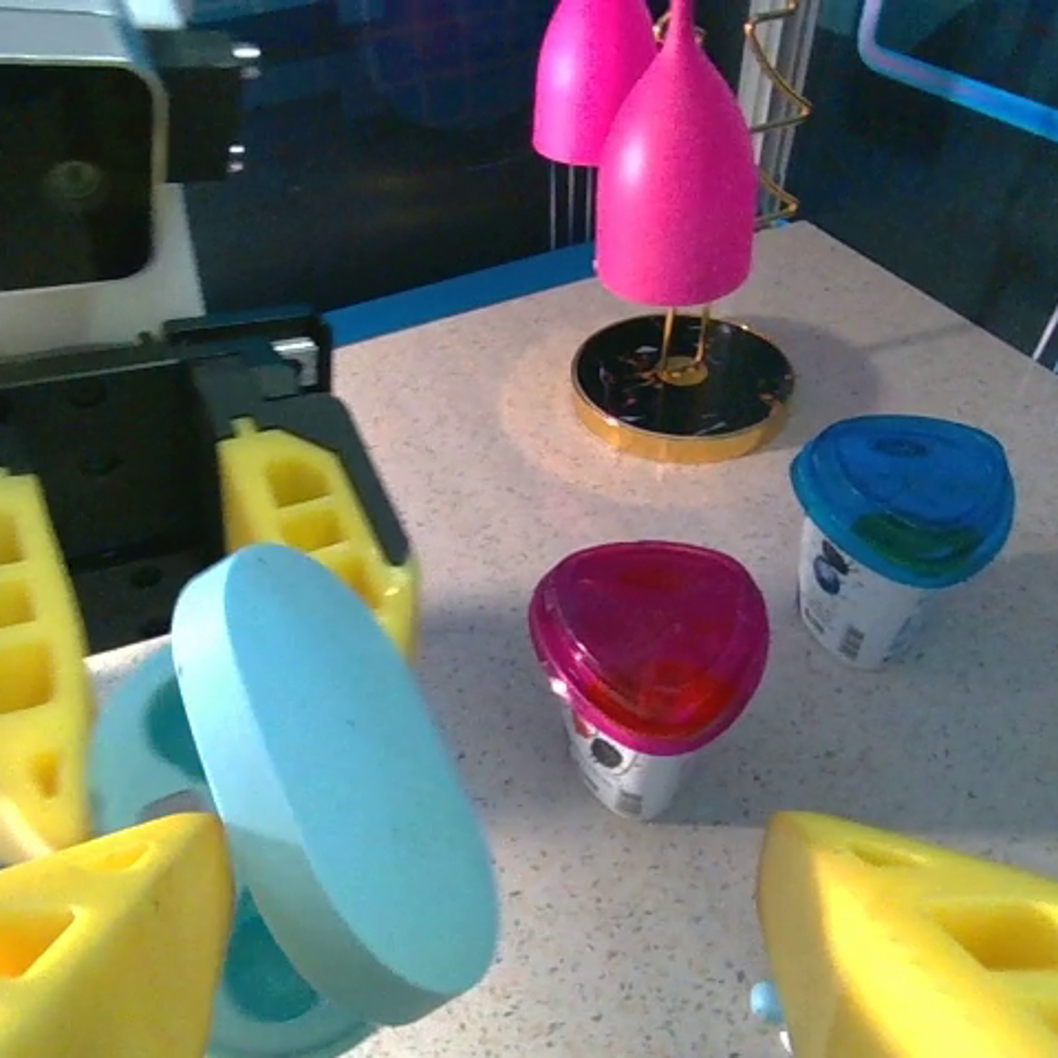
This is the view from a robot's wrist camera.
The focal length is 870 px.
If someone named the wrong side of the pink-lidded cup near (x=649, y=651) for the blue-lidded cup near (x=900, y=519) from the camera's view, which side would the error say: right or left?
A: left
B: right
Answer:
A
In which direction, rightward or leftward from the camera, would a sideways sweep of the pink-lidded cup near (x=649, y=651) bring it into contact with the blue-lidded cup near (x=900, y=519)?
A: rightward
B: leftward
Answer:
A
